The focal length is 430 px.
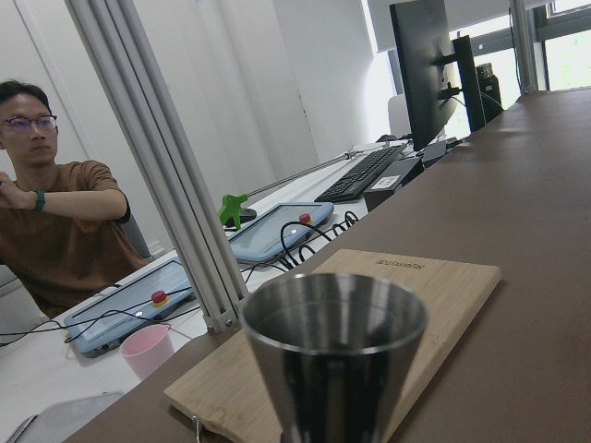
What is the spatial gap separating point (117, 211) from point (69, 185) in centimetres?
22.3

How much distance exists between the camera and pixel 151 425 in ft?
1.452

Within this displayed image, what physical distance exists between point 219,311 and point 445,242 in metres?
0.334

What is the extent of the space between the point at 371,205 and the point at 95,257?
0.937 metres

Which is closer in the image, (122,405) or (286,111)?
(122,405)

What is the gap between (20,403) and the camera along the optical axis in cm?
75.2

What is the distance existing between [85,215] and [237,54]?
1.638m

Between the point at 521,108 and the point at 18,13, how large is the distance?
223.1 cm

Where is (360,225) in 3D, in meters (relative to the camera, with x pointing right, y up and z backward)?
(0.116, -0.003, -0.770)

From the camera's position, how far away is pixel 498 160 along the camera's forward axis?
34.26 inches

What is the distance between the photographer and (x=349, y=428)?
0.173m

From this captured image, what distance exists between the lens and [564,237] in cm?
54.2

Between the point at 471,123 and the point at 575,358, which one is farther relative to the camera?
the point at 471,123

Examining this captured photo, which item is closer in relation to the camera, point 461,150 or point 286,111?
point 461,150

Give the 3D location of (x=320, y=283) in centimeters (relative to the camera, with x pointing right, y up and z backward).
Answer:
(1.3, -3.2, -22.8)

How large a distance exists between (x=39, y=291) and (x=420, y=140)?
49.44 inches

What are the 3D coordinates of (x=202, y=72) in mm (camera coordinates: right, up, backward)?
(-569, 926, -2620)

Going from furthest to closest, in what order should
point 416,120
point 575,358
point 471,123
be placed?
point 471,123
point 416,120
point 575,358

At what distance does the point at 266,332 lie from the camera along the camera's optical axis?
211mm

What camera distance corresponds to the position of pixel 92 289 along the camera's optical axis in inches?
55.47

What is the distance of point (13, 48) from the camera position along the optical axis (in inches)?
79.99

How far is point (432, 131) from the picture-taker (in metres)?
1.058

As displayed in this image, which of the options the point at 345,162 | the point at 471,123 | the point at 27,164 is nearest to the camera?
the point at 471,123
